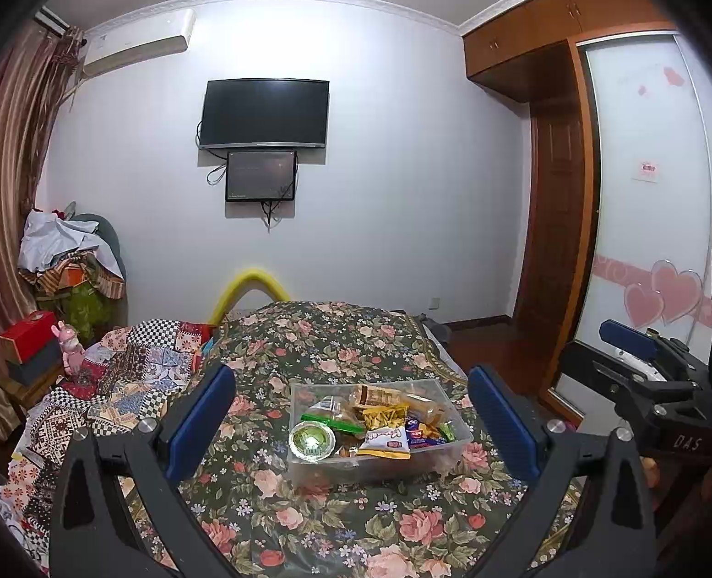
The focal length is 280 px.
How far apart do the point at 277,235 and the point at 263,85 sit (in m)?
0.919

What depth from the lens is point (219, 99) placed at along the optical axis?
1175 mm

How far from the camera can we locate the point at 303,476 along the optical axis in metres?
0.305

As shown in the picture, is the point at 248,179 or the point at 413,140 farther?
the point at 413,140

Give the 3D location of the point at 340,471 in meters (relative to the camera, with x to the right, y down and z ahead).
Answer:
(-0.019, 0.237, 0.311)

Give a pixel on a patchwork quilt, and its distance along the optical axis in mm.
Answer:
(123, 369), 736 mm

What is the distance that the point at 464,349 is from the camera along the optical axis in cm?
194.6

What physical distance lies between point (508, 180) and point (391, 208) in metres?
1.103

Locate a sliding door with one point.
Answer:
[650, 209]

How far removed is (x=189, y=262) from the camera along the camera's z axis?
58.04 inches

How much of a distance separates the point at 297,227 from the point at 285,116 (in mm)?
664

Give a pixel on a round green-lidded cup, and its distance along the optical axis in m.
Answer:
(311,441), 0.312 m

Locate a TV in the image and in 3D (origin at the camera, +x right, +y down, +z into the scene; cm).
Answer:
[265, 114], at (-49.9, -96.6, 128.7)

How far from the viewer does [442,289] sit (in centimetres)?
207.0

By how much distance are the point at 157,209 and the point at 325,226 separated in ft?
3.453

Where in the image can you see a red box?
[29, 335]

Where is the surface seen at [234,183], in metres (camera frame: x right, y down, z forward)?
(-0.665, -0.577, 1.360)

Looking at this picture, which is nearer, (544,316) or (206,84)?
(206,84)

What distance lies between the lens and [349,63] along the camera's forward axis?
4.453 ft

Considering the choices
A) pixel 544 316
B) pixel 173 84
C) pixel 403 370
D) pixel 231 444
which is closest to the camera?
pixel 231 444

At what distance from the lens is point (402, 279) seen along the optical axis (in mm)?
1941

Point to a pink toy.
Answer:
(70, 351)

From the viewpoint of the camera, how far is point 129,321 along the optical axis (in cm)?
143.2
